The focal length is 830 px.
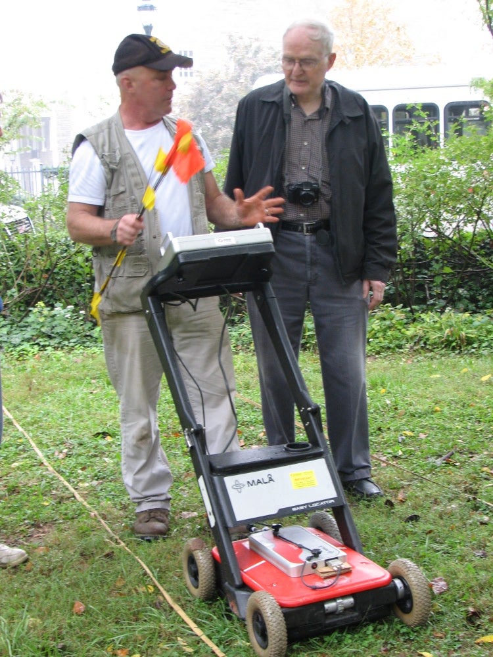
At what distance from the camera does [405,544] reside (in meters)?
3.59

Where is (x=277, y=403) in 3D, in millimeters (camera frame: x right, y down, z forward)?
(156, 375, 4152)

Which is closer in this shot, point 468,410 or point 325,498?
point 325,498

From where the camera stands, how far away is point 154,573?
3.45m

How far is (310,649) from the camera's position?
2.86m

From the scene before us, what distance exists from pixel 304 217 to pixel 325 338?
2.02 ft

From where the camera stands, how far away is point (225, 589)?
9.91ft

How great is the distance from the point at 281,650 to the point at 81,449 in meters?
2.89

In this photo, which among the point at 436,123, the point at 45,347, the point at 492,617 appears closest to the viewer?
the point at 492,617

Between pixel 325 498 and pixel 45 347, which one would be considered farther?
pixel 45 347

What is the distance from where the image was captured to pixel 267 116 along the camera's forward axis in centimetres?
408

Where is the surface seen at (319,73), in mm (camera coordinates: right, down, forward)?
(345, -1200, 3926)

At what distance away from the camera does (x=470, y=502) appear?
13.3 ft

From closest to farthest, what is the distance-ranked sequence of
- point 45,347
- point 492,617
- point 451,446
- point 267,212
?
point 492,617
point 267,212
point 451,446
point 45,347

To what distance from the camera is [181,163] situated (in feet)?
10.5

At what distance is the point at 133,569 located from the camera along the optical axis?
3504mm

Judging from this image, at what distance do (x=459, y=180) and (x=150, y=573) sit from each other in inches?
238

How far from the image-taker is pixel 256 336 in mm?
4156

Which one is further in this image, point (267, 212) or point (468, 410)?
point (468, 410)

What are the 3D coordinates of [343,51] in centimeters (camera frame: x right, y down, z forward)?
(345, -987, 2967)

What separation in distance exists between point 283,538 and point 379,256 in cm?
157

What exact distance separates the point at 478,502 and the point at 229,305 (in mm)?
1598

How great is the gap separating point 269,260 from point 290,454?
2.50 feet
